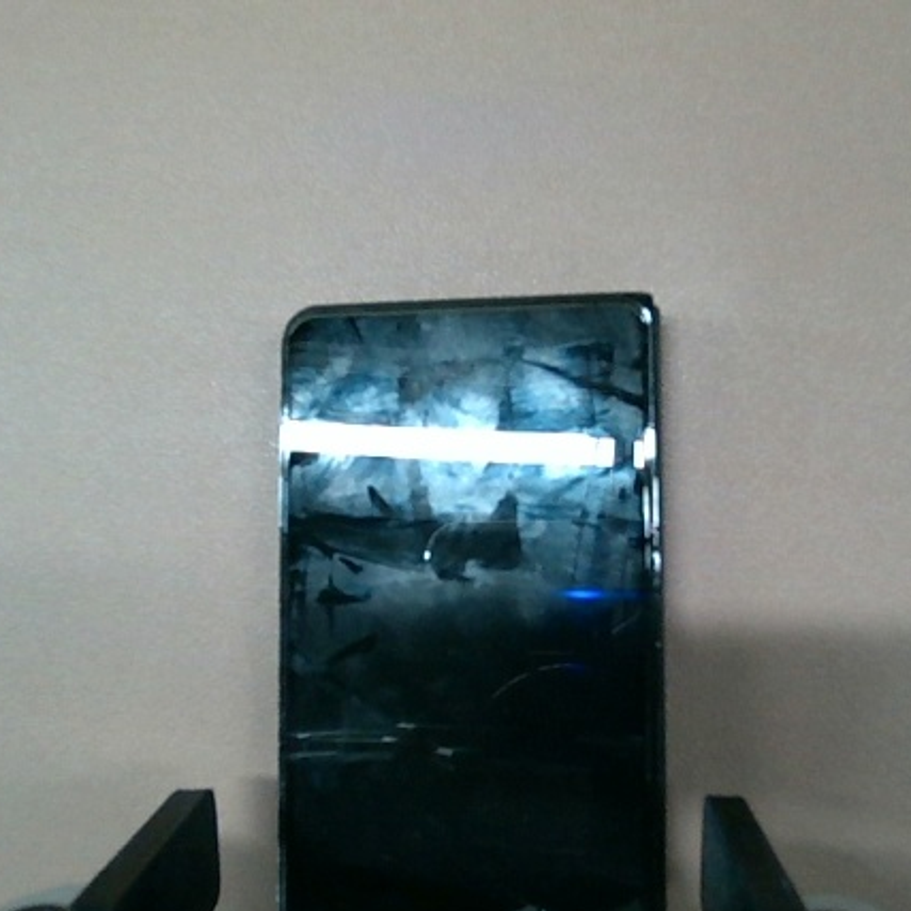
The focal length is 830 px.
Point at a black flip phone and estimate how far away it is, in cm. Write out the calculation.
Position in the image: (470, 606)
Opposite edges: (282, 659), (660, 659)
Apparent size = 660 - 282 = 378 px
Real size ≈ 7.1 cm
Depth = focal length * real size / apparent size = 830 * 7.1 / 378 = 15.6 cm
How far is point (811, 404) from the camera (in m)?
0.161
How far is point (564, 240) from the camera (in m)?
0.166
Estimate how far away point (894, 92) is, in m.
0.161
